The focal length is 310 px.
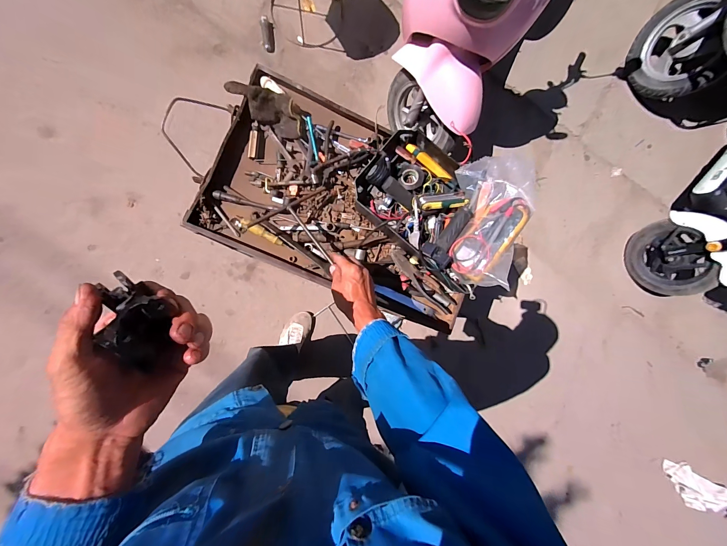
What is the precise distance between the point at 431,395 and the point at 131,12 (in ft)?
6.10

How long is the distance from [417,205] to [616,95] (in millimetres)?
1501

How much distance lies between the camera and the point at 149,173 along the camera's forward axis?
1242mm

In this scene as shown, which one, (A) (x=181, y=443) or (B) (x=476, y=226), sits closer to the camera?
(A) (x=181, y=443)

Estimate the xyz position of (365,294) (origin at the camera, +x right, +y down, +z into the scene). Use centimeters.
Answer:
(0.4, 3.8, 54.4)

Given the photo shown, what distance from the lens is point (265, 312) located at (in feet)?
4.36

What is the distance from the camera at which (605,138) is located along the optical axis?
1483mm

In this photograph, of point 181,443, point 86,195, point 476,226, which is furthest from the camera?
point 86,195

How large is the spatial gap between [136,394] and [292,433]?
0.20 meters

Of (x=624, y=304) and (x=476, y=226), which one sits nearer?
(x=476, y=226)

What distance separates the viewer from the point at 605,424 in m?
1.46

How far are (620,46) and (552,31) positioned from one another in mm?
331

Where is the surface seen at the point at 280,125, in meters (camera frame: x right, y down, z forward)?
(-0.190, -0.334, 0.700)

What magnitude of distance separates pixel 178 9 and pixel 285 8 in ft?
1.49

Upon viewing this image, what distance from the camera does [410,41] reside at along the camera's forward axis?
43.28 inches

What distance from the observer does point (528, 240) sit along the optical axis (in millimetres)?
1474

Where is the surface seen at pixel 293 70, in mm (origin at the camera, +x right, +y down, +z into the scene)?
(-319, -923, 1403)

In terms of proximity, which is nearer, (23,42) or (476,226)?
(476,226)

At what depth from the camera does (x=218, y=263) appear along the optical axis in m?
1.32

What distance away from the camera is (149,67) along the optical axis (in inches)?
49.89

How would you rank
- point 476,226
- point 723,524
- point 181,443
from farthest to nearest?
point 723,524
point 476,226
point 181,443

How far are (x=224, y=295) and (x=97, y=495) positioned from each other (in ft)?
3.75

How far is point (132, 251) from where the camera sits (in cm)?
124.6
